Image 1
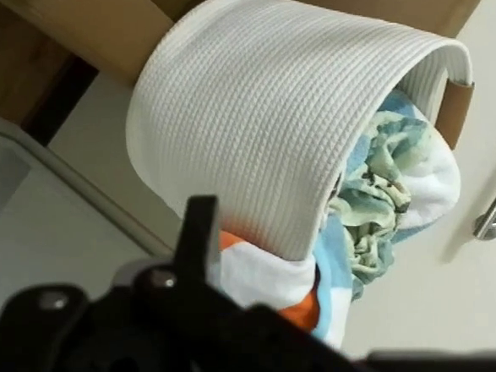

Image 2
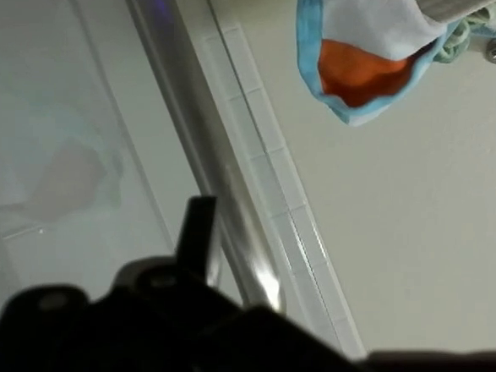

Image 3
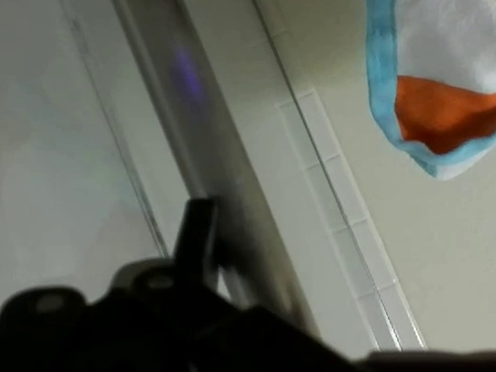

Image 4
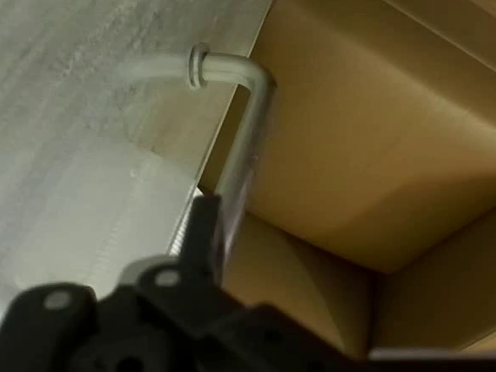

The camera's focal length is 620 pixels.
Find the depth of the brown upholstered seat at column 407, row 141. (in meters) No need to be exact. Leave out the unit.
0.92

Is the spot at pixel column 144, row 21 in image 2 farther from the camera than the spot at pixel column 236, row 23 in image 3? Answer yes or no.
no

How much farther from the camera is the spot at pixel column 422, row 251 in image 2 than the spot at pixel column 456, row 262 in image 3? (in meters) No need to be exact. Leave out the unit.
0.15

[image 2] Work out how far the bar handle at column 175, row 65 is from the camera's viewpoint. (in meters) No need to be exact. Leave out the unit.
0.24

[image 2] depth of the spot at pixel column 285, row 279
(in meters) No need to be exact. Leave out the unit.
1.13

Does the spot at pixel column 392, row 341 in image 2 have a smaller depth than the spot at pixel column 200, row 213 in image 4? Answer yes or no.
no

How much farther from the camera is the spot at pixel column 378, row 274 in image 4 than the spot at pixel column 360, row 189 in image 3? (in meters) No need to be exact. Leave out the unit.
0.23

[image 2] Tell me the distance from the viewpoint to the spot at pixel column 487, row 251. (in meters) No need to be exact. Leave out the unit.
1.11

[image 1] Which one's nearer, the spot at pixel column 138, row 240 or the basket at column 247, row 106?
basket at column 247, row 106

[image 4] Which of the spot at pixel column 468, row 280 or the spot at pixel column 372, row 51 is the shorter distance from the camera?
spot at pixel column 372, row 51

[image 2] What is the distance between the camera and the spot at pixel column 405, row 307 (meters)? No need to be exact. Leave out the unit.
1.14

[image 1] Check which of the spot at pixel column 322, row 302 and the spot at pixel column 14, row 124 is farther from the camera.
spot at pixel column 14, row 124

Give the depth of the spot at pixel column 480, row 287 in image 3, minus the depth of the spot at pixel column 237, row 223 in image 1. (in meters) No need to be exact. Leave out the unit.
0.23

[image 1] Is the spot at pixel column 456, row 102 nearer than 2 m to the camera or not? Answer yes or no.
yes

